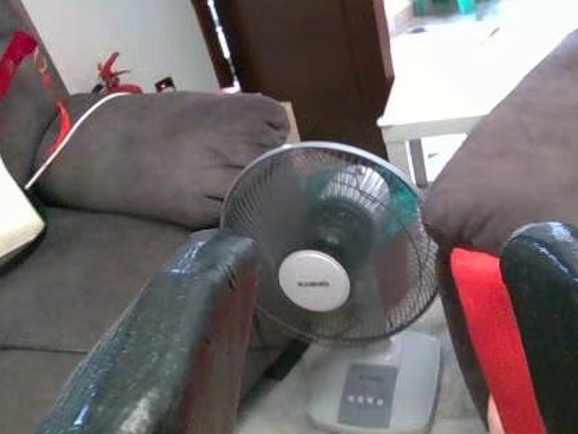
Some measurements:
Of the surface at [147, 183] and the surface at [245, 322], which is a longer way from the camera?
Answer: surface at [147, 183]
Which one is deeper in the image, the surface at [534, 243] or the fan at [325, 245]?
Answer: fan at [325, 245]
Find the depth of the surface at [445, 307]. Measure in cm. Digits only.
Answer: 72.2
Give the depth of the surface at [51, 368] relative to the camera. Measure in cm. Digits only.
Answer: 76.9
Tell me the distance from the viewpoint to the surface at [360, 293]. Measure in cm. Digits only.
Answer: 80.6
Can you tell how far the surface at [239, 357] is from the camera? Measure in cm. Digits only.
Answer: 8.9
Determine the distance from the fan at [325, 245] to the surface at [51, 368]. Measure in cm. Digits only.
Answer: 40.0
How far off is the surface at [360, 293] from the surface at [147, 183]? Measure in cm. Digits only.
Answer: 40.1
